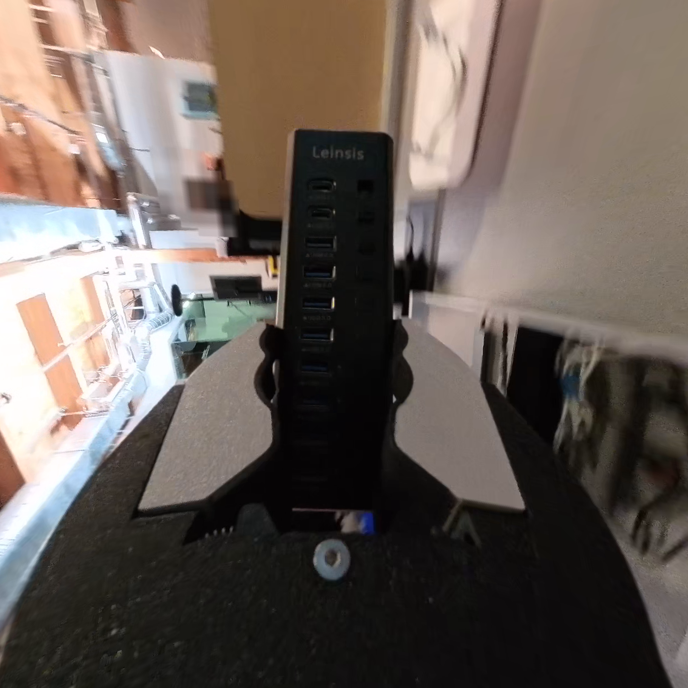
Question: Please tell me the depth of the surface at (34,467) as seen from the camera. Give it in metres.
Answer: 3.142

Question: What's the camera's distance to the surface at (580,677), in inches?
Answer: 1.5

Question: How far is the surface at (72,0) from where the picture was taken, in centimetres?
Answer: 344.8

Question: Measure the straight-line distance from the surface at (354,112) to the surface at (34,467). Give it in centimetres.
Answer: 461.7

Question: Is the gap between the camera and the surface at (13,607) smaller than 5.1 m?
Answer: Yes.

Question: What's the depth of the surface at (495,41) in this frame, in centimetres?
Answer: 35.6

